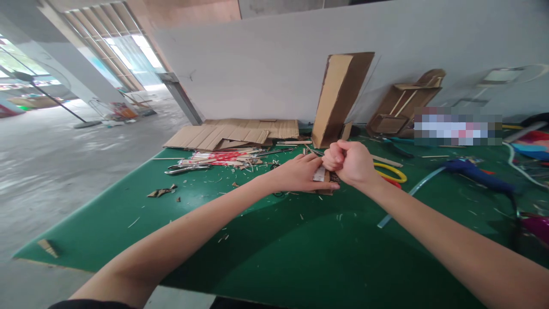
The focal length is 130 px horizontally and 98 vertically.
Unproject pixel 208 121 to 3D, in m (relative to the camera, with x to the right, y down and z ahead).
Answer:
(-0.301, -0.209, 0.629)

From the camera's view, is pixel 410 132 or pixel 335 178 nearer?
pixel 335 178

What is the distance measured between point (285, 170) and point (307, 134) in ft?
1.069

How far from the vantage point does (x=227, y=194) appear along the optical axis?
221mm

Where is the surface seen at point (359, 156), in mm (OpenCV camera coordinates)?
(128, 4, 199)

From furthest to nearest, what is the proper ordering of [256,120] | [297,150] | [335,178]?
[256,120] > [297,150] > [335,178]

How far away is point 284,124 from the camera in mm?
545

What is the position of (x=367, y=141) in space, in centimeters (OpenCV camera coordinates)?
(32.9, -6.4, 46.8)

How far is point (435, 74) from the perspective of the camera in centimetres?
33.3

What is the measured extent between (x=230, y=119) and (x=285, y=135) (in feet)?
1.022

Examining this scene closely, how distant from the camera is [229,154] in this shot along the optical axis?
0.444 meters

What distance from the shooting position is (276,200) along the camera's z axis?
0.973ft

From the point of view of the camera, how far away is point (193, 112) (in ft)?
1.923

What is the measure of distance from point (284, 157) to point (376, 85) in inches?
16.44

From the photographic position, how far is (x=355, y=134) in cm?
50.0

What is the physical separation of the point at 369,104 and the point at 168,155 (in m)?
0.759

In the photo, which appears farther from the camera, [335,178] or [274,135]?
[274,135]

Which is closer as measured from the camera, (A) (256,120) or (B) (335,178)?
(B) (335,178)

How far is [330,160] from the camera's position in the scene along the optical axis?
0.241m

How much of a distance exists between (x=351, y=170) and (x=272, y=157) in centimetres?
24.9

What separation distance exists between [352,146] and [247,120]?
19.29 inches

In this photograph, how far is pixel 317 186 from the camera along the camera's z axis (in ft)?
0.812

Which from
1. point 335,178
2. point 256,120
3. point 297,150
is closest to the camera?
point 335,178
